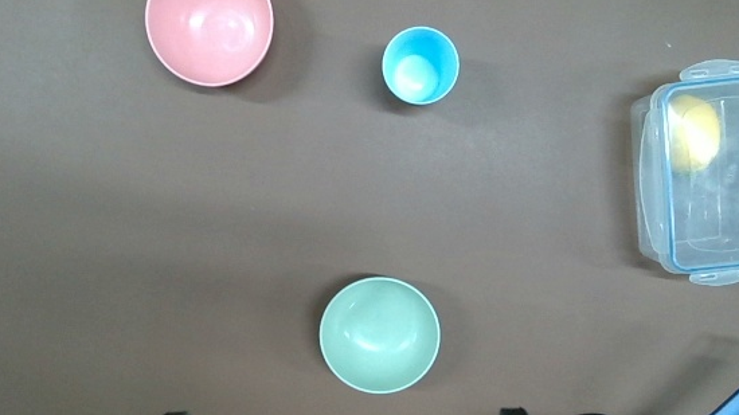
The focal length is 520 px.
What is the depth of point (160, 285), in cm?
62.7
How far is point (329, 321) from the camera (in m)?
0.605
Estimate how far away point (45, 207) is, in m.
0.617
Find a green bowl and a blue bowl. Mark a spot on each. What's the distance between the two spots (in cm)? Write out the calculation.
Green bowl: at (380, 337), depth ~ 62.8 cm
Blue bowl: at (422, 59), depth ~ 58.6 cm
Gap in the image plane ~ 32.6 cm
Depth gap = 62.8 - 58.6 = 4.2 cm
Straight-line distance = sqrt(gap in the image plane**2 + depth gap**2) = sqrt(32.6**2 + 4.2**2) = 32.9 cm
